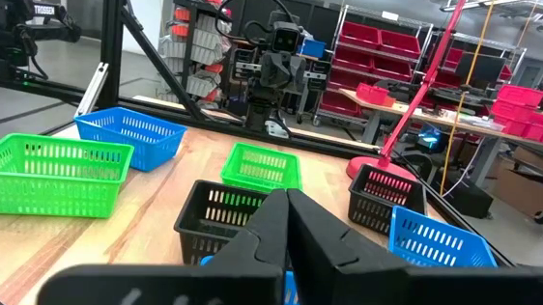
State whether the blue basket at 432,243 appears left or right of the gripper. Right.
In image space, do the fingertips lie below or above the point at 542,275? Above.
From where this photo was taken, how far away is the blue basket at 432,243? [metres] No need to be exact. 0.41m.
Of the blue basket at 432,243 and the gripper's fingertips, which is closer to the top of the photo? The gripper's fingertips.
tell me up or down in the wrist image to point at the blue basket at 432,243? Down.
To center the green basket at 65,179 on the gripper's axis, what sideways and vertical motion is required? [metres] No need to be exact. Left 0.21m, down 0.09m.
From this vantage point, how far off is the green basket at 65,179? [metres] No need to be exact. 0.32m.
